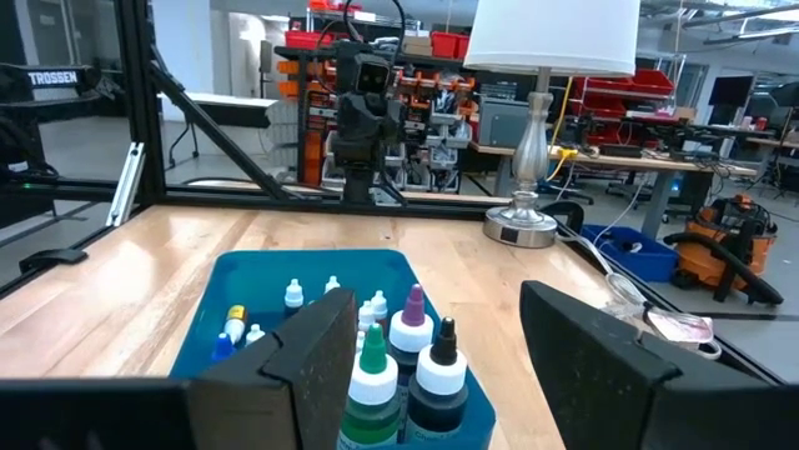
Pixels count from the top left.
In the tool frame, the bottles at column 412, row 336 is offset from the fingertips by 0 cm left, 9 cm down and 11 cm forward.
